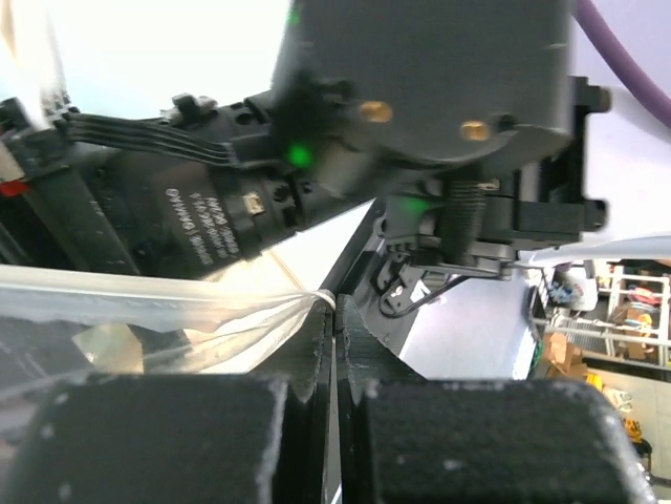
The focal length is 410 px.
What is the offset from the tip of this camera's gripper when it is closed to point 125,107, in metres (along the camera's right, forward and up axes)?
(-0.134, 0.109, 0.112)

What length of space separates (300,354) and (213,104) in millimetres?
98

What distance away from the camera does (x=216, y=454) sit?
1.21 inches

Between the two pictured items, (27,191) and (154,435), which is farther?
(27,191)

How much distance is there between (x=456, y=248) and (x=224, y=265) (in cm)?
8.9

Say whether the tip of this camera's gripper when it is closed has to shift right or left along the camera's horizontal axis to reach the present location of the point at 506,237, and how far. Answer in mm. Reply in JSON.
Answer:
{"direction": "right", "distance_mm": 68}

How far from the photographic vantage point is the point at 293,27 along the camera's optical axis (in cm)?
8.0

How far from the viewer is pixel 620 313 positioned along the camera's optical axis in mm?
3675

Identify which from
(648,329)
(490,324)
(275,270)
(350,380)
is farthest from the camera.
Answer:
(648,329)

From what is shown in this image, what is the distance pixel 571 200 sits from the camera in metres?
0.158

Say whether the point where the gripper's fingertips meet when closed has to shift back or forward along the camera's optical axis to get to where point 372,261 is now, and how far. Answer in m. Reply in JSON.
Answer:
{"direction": "forward", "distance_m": 0.303}

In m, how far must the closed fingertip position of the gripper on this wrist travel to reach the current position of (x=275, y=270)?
0.202

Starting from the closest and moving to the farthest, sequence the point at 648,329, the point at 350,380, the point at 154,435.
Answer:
the point at 154,435, the point at 350,380, the point at 648,329

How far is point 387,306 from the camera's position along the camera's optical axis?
465 mm

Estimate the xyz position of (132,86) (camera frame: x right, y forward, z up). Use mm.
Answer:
(-133, 262, 109)

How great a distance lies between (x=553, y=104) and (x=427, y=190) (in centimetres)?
7.0

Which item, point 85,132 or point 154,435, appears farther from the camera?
point 85,132

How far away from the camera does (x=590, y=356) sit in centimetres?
389.5

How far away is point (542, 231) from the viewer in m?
0.158

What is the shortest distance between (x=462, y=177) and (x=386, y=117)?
0.222 ft

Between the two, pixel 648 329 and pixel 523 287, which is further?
pixel 648 329

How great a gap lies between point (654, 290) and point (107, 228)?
4.389 metres

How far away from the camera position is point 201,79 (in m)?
0.298

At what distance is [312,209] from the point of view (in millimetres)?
151

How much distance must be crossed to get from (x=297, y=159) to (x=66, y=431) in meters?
0.101

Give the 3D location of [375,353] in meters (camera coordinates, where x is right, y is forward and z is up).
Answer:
(0.008, 0.091, -0.022)

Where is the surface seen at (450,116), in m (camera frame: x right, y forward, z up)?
(0.023, 0.083, 0.028)
